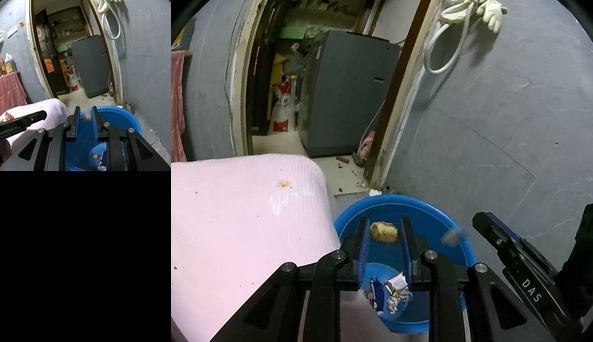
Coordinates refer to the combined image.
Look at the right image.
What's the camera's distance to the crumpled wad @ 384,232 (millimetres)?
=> 114 millimetres
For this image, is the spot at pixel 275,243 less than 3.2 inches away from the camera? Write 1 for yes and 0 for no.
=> 0
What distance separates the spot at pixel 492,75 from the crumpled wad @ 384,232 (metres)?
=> 0.686 metres
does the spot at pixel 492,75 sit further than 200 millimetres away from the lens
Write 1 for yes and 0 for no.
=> 1
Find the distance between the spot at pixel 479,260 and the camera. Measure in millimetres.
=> 545 millimetres
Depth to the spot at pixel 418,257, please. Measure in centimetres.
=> 7.5 centimetres
